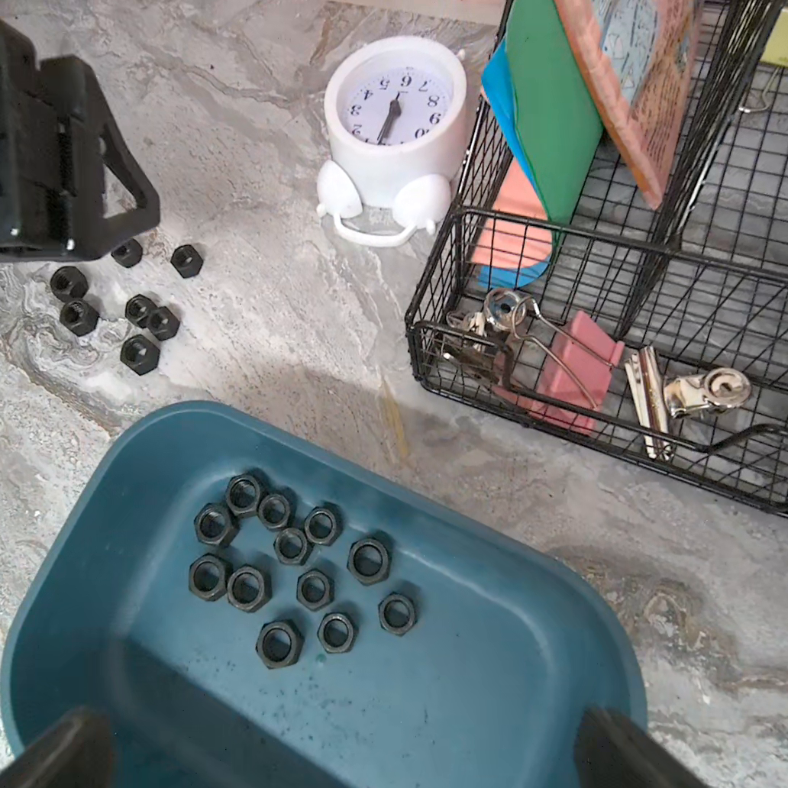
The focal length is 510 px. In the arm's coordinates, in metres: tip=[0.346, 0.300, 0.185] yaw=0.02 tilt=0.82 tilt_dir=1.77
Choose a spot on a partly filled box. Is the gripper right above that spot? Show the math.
Partly filled box: at (398, 746)
Spot straight below the gripper: (415, 678)
Gap right in the image ≈ -0.009 m
Gap up in the image ≈ -0.028 m
Image right, in the arm's axes = (cos(yaw), sin(yaw)) = (cos(0.02), sin(0.02)) = (1.000, 0.020)
Image up, in the arm's axes = (-sin(yaw), cos(yaw)) = (-0.020, 1.000)
Move = gap right × image right + gap up × image up = -0.009 × (1.000, 0.020) + (-0.028) × (-0.020, 1.000) = (-0.008, -0.028) m
Target = tip + move = (0.346, 0.300) + (-0.008, -0.028) = (0.338, 0.272) m
Distance to move = √((-0.008)² + (-0.028)²) = 0.029 m
Lined up (within 0.02 m)? 0.029 ≥ 0.02, so no
